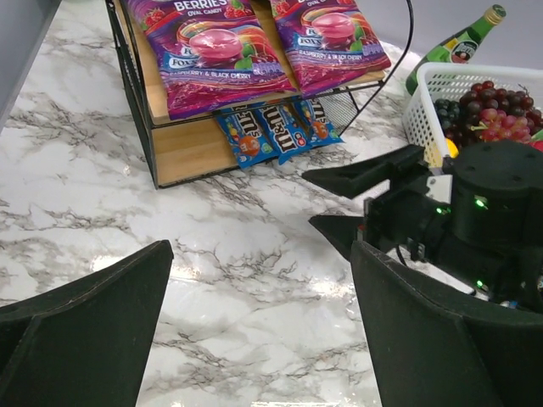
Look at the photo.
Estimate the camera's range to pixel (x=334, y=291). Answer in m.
0.486 m
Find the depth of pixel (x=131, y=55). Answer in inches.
12.2 in
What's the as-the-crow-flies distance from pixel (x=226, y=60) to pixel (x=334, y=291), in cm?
34.0 cm
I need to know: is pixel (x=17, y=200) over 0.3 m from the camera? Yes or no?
yes
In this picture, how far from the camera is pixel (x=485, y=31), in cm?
52.1 cm
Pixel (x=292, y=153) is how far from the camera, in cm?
50.7 cm
